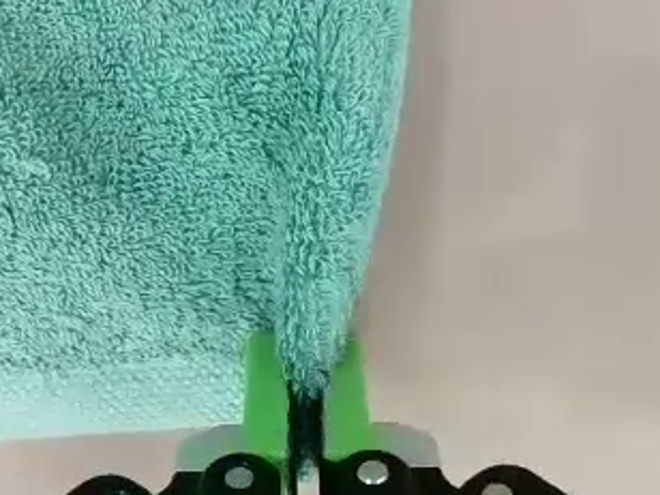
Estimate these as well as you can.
> quick check: the surface at (125,421) or the surface at (275,13) closer to cam?
the surface at (275,13)
> Report the depth value at the surface at (174,159). Report lengths in inches.
5.4 inches
> What's the depth of the tan table at (613,73) in this frame in inches?
6.0 inches
> I'd like the distance from the camera to the surface at (551,163). Report lengths in inches.
6.3 inches
> What depth would a depth sensor at the camera report for the surface at (431,309) in inches?
6.7 inches
> camera-to-surface at (474,369) minus camera-to-surface at (635,31) in inches?
1.1 inches
> What distance is there between the tan table at (613,73) and the surface at (431,309) in inches?
2.5 inches
